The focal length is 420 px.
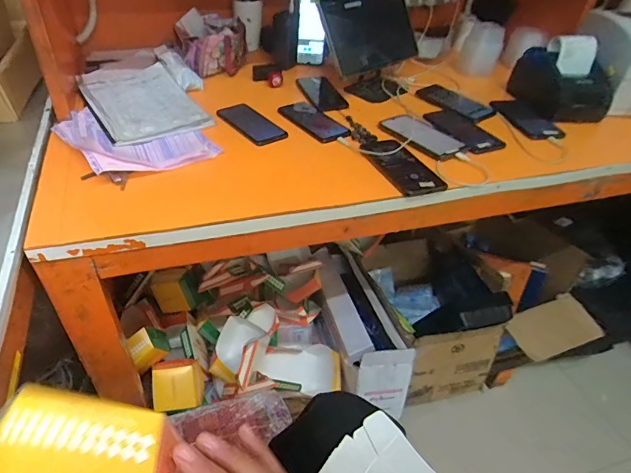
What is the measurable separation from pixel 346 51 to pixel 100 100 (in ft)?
1.99

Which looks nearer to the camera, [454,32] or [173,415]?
[173,415]

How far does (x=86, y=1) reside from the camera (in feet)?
3.28

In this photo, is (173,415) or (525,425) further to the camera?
(525,425)

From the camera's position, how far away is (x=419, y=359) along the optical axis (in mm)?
1055

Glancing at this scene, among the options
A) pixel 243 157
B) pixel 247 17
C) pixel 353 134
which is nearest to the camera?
pixel 243 157

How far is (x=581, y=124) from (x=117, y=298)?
1.12m

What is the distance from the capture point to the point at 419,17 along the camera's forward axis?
135.2 centimetres

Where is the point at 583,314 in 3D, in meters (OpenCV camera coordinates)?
(0.657, 0.197, 1.138)

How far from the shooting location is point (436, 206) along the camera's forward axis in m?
0.74

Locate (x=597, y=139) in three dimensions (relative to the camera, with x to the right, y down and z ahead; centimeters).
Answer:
(60.6, -21.1, 101.0)

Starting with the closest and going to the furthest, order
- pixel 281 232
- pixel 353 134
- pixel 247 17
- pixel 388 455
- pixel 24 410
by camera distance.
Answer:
pixel 24 410
pixel 388 455
pixel 281 232
pixel 353 134
pixel 247 17

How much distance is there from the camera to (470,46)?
112.7 cm

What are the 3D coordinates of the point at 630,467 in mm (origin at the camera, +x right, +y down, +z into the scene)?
(866, 648, 1283)

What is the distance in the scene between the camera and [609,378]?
136.7 cm

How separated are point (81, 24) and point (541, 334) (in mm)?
1424

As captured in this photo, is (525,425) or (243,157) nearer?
(243,157)

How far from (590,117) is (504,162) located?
0.26 metres

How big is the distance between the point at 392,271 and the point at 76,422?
117.5 centimetres

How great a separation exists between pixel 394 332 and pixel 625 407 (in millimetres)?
806

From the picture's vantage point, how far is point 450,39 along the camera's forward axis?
1.34 meters

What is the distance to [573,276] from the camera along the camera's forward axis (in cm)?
152.5

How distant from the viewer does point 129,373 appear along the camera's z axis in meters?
0.74
